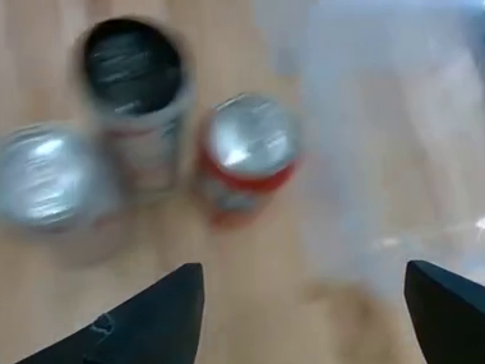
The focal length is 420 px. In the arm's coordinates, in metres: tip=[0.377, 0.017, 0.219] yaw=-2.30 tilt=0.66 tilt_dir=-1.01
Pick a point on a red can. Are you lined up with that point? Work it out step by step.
Red can: pixel (248, 143)
Going straight down, the gripper lands at: (226, 313)
Error right in the image: about -0.003 m
Error up in the image: about 0.092 m
Image right, in the arm's axes = (cos(yaw), sin(yaw)) = (cos(-2.30), sin(-2.30)) = (-0.666, -0.746)
Image up, in the arm's axes = (-sin(yaw), cos(yaw)) = (0.746, -0.666)
Move = error right * image right + error up * image up = -0.003 * (-0.666, -0.746) + 0.092 * (0.746, -0.666) = (0.071, -0.059) m
New position = tip + move = (0.377, 0.017) + (0.071, -0.059) = (0.448, -0.042) m
Distance to move = sqrt(0.071^2 + (-0.059)^2) = 0.092 m
Lined up (within 0.02 m)? 0.092 >= 0.02, so no
